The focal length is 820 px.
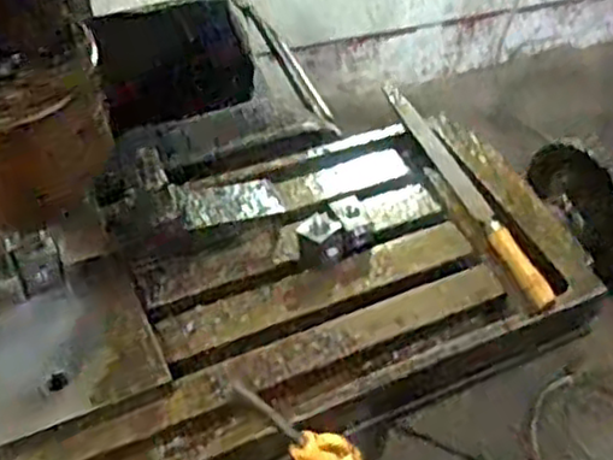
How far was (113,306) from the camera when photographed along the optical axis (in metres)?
0.57

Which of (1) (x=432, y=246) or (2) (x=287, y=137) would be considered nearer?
(1) (x=432, y=246)

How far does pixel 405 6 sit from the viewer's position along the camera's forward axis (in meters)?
2.08

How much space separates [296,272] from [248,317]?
0.05 metres

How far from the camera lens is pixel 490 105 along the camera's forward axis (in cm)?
225.4

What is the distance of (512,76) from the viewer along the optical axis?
2.27 meters

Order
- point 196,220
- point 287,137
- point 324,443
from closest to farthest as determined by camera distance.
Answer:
point 324,443
point 196,220
point 287,137

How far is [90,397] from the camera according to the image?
1.756ft

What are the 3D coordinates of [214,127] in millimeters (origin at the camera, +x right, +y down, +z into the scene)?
(-77, -89, 704)

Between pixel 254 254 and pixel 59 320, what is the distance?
0.497 ft

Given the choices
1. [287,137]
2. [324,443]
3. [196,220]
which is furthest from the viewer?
[287,137]

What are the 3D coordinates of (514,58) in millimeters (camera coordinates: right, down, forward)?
(600, -493, 2272)

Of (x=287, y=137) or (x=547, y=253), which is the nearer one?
(x=547, y=253)

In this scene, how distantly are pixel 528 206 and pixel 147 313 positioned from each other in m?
0.33

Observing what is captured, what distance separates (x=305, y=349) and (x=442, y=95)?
1.77 m

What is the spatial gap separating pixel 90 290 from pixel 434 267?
0.833 feet

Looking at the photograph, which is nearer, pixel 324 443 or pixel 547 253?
pixel 324 443

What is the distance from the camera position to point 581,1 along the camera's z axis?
2248 mm

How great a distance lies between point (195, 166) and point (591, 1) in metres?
1.93

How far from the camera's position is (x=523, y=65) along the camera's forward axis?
228.8cm

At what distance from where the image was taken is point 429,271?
634 millimetres

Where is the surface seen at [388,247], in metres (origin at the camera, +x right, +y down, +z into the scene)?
(0.065, 0.013, 0.642)

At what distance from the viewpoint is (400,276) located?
630 mm
